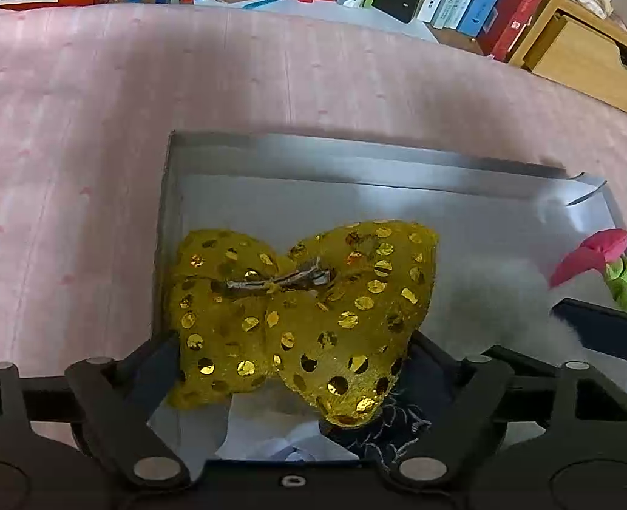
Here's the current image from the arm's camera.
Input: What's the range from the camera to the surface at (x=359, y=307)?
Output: about 13.0 cm
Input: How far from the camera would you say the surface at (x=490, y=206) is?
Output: about 27.0 cm
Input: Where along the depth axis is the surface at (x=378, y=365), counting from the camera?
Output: about 12.4 cm
